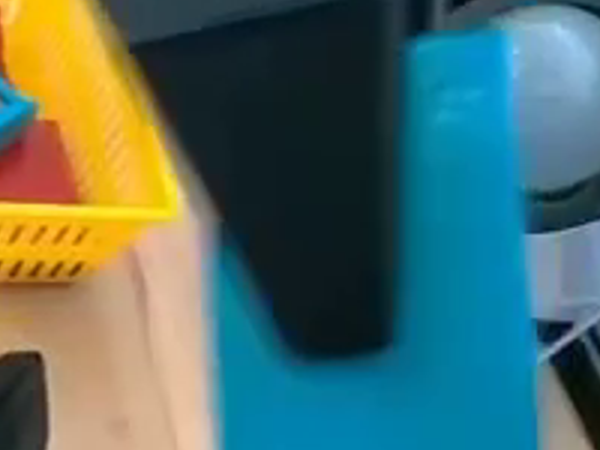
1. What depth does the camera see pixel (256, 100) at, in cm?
8.7 cm
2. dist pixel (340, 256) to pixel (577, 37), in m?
0.226 m
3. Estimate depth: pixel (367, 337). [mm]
100 mm
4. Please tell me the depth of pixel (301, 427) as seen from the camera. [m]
0.104 m
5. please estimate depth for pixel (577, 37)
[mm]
298 mm
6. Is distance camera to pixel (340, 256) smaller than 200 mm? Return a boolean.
True
